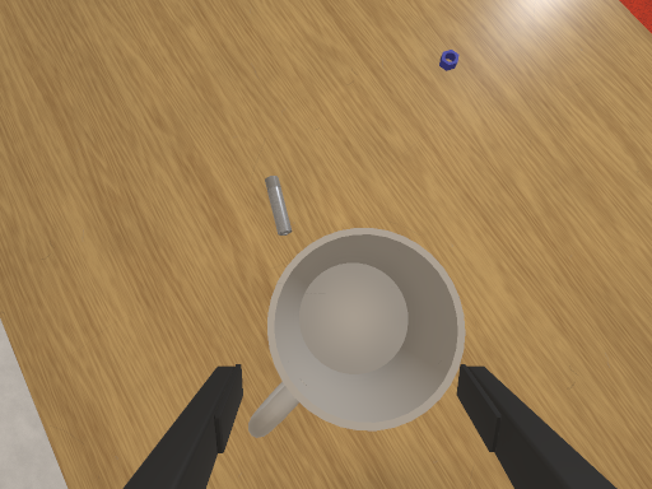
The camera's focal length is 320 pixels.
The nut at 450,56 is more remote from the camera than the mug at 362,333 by 4.0 cm.
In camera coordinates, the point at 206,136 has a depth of 25.8 cm.
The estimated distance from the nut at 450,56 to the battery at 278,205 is 18.6 cm.
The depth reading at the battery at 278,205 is 23.5 cm.
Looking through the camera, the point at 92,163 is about 25.7 cm away.
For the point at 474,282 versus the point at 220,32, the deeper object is the point at 220,32.
